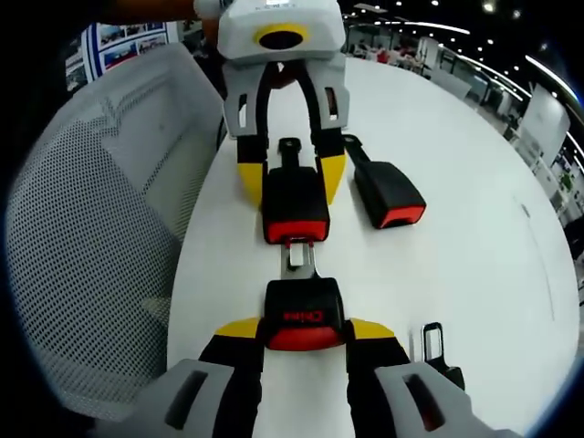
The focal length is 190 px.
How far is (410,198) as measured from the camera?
154 millimetres

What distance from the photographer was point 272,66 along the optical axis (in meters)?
0.11

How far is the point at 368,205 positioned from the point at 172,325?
0.688 feet

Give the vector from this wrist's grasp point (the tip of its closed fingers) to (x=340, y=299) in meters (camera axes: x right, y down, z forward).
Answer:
(0.024, -0.014, -0.008)

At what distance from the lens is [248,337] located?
3.17 inches

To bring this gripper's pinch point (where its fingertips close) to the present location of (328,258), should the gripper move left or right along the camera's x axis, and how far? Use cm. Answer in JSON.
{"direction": "right", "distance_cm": 2.2}

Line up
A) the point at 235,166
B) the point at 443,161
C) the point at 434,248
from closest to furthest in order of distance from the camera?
the point at 434,248
the point at 235,166
the point at 443,161

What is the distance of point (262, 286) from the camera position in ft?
0.48

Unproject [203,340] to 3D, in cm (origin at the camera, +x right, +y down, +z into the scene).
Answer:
(-7.3, 8.9, 11.9)

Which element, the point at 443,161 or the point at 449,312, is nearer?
the point at 449,312

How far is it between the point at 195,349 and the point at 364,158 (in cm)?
27.2

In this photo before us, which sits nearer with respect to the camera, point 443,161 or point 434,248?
point 434,248

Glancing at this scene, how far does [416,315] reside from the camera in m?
0.13

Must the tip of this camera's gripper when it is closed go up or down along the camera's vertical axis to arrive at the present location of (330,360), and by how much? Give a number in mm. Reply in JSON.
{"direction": "down", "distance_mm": 36}

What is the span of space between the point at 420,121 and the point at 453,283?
384mm

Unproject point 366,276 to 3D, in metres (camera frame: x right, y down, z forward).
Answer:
(0.057, 0.042, 0.150)

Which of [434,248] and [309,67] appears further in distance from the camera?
[434,248]

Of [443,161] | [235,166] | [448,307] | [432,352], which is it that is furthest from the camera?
[443,161]

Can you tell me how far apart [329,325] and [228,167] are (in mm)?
207

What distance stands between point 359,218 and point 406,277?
0.239 feet

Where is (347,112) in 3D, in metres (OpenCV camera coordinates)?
(0.041, -0.094, 0.138)

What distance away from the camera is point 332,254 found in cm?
16.2

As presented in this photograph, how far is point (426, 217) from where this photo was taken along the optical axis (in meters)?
0.18

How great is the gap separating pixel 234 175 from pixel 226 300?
0.14 meters

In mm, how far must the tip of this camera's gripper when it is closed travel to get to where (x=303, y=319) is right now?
22

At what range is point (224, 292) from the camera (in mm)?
142

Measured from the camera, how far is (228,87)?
115 mm
